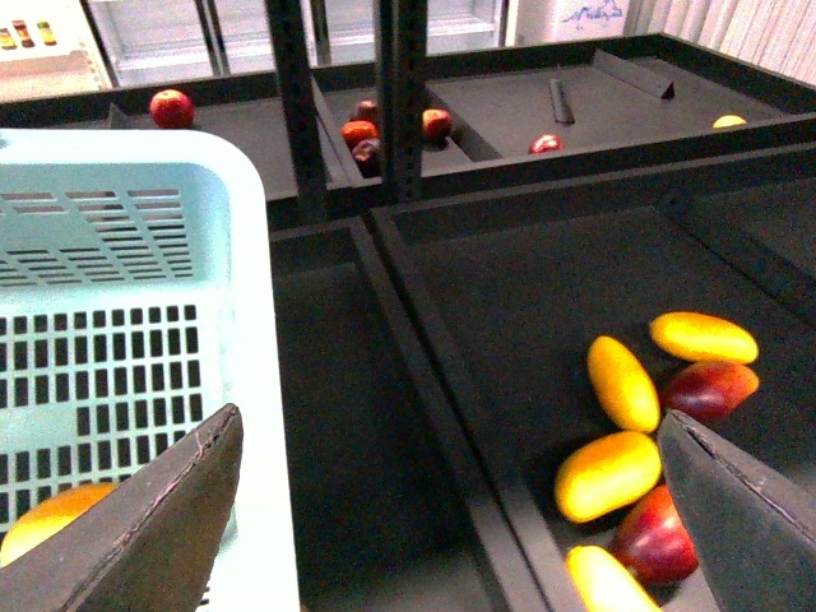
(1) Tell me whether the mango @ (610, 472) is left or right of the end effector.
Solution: right
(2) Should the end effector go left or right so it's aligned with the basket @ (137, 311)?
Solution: left
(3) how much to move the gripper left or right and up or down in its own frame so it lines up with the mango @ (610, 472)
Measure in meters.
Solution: right by 0.175, down by 0.286
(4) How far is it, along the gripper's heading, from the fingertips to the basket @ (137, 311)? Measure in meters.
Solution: 0.271
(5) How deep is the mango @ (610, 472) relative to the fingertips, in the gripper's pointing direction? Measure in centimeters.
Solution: 25.0
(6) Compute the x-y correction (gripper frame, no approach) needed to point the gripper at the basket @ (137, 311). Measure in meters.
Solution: left by 0.225, down by 0.131
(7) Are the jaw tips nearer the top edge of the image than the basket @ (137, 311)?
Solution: no
